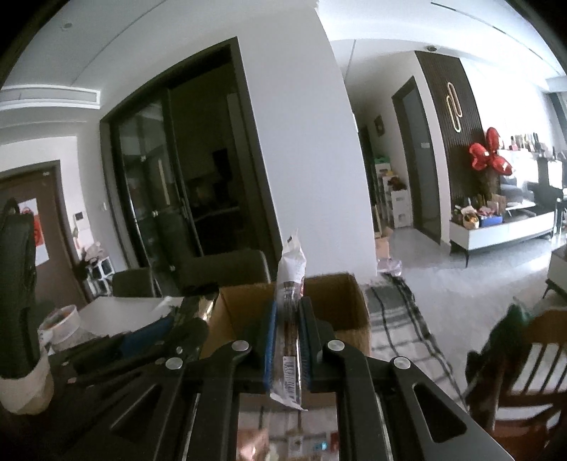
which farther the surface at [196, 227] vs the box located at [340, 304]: The surface at [196, 227].
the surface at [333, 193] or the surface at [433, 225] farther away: The surface at [433, 225].
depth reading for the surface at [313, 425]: 0.22 metres.
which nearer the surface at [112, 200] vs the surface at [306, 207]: The surface at [306, 207].
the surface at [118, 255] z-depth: 1.68 metres.
